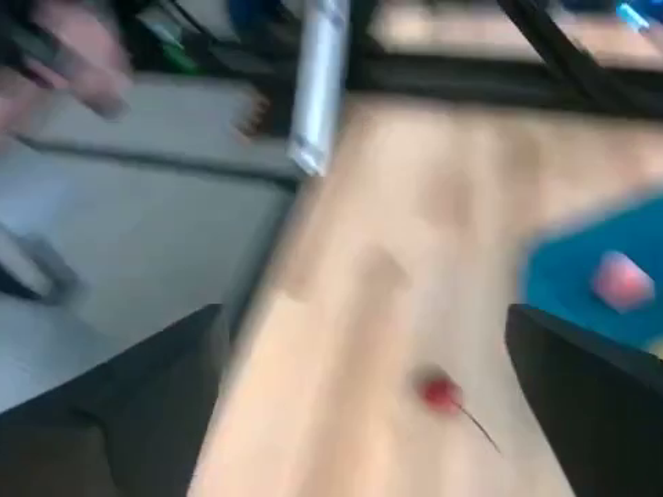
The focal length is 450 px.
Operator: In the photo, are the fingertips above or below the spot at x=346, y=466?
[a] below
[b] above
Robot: b
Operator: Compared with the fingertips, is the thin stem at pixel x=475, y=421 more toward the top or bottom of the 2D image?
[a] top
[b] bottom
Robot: b
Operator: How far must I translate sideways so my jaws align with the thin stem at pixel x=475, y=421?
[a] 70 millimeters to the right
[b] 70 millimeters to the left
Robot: a
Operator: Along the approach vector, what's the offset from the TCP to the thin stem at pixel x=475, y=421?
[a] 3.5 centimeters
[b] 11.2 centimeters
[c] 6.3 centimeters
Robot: b
